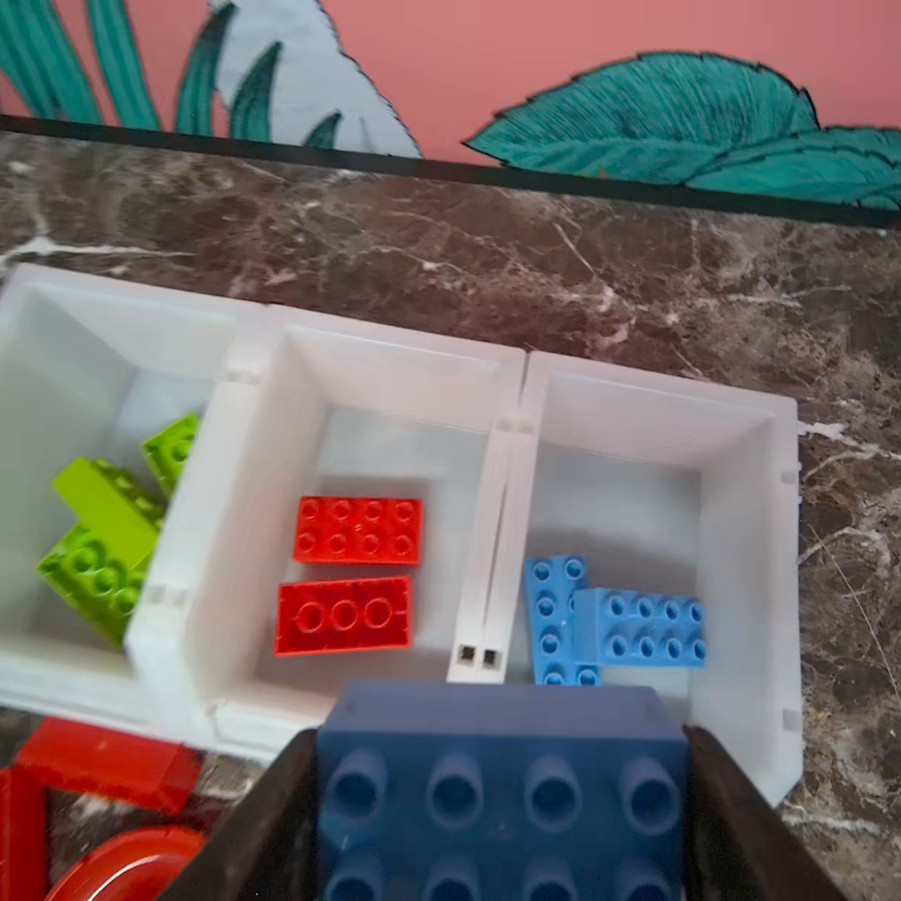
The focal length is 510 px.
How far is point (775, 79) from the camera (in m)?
0.311
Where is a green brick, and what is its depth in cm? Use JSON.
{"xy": [92, 580], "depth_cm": 25.6}
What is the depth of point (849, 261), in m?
0.339
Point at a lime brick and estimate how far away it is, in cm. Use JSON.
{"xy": [113, 504], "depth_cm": 24.6}
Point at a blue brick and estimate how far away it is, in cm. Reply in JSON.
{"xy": [488, 790], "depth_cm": 7.4}
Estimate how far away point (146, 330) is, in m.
0.253
